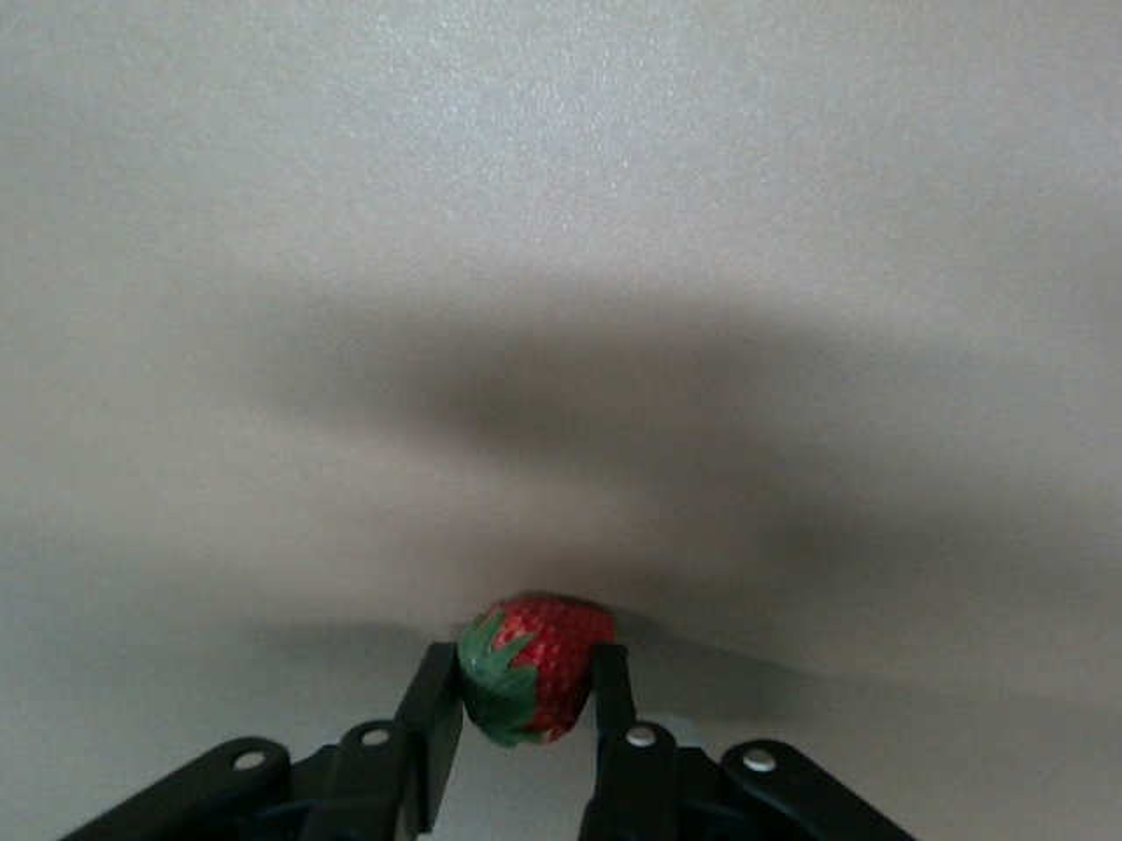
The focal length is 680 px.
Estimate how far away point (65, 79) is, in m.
0.13
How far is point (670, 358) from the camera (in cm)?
14.6
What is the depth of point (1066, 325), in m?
0.14
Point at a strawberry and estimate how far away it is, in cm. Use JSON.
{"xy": [523, 649], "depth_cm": 14.7}
